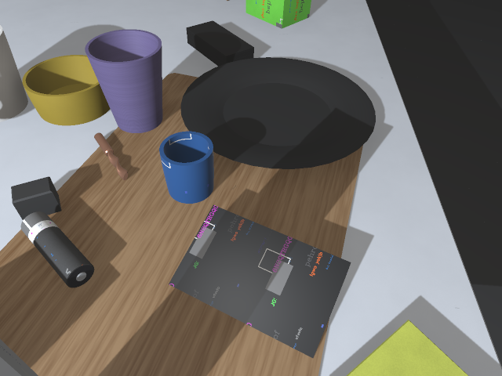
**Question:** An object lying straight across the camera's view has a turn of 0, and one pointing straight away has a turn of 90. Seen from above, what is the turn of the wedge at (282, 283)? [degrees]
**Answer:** 27

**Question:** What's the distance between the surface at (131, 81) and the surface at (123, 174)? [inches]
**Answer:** 3.4

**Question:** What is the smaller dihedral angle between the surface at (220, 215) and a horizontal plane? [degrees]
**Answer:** 20

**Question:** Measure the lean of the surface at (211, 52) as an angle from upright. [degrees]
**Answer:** 1

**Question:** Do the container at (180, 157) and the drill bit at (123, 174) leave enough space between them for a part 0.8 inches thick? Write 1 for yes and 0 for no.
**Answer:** 1

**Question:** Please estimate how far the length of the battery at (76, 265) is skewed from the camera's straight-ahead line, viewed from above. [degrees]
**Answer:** 48

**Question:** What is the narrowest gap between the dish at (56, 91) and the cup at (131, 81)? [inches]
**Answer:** 0.5

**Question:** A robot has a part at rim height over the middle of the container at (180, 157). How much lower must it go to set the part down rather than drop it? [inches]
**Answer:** 1.7

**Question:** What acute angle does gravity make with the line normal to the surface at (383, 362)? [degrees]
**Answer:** 0

